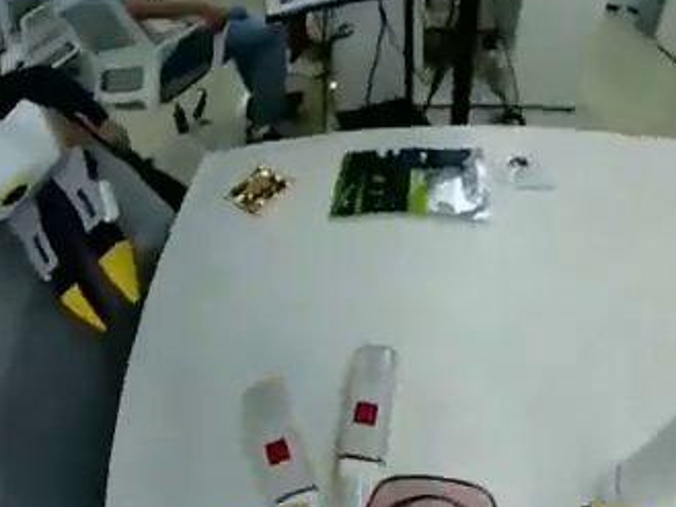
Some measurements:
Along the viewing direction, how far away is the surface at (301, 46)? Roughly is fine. 2.50 metres.
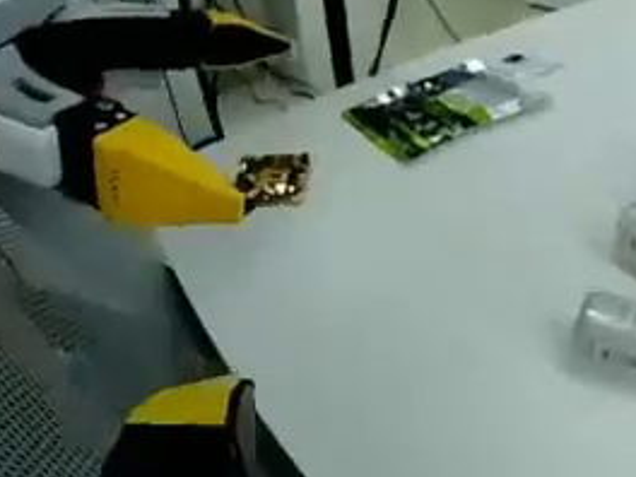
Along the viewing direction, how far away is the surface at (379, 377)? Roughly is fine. 0.24 metres.
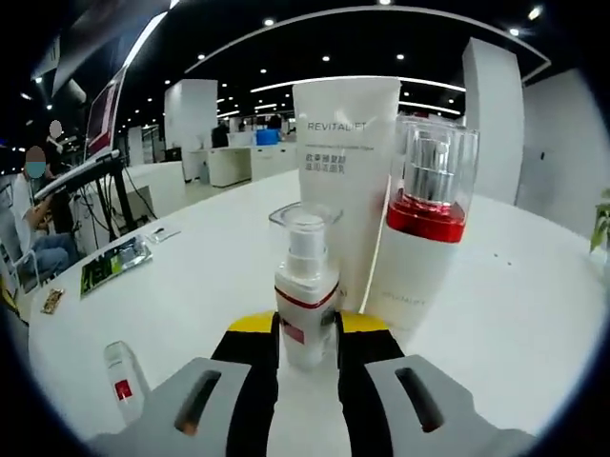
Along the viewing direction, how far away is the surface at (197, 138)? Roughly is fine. 3.61 metres.
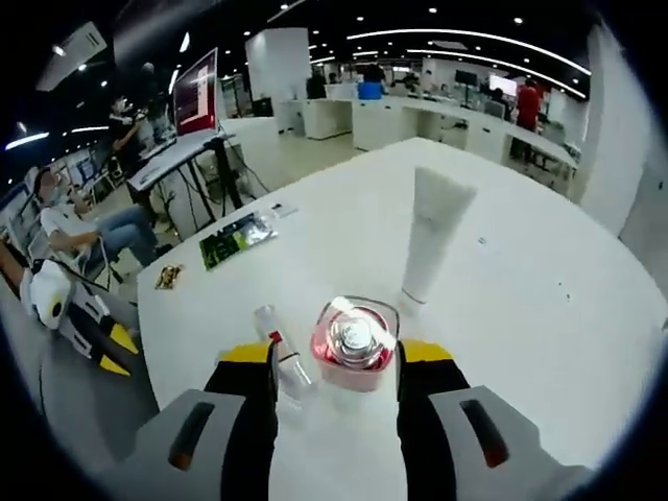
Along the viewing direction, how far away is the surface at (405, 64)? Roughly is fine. 3.58 metres.
